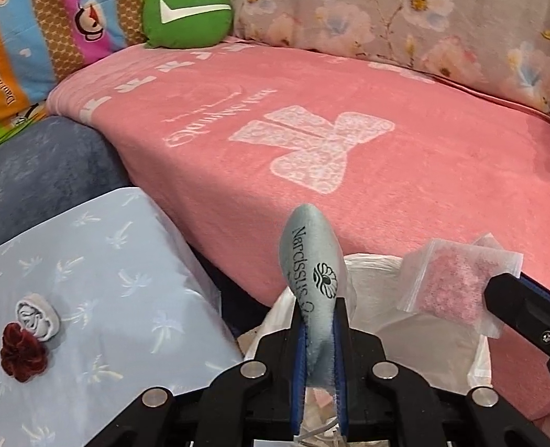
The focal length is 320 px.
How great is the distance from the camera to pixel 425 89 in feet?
2.313

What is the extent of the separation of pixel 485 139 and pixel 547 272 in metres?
0.336

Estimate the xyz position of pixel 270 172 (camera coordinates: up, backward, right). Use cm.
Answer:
(7.2, -45.1, -0.8)

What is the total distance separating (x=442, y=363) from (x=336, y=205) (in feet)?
0.825

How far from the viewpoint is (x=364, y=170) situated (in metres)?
0.462

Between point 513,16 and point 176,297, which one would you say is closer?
point 176,297

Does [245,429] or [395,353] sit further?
[395,353]

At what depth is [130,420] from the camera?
0.197 feet

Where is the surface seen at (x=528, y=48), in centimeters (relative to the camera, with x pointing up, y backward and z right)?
(46.0, -54.2, 62.5)

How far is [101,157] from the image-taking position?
71.3cm

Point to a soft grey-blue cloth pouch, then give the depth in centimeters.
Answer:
[313, 282], 11.0 centimeters

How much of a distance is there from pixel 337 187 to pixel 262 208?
0.347 ft

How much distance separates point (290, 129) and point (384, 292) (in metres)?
0.318

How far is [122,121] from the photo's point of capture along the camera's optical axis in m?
0.620

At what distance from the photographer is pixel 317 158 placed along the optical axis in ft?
1.569

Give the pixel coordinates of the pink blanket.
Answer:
(420, 156)

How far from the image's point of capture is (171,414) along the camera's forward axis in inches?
2.58

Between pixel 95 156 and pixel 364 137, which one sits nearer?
pixel 364 137

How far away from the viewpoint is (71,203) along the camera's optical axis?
674mm
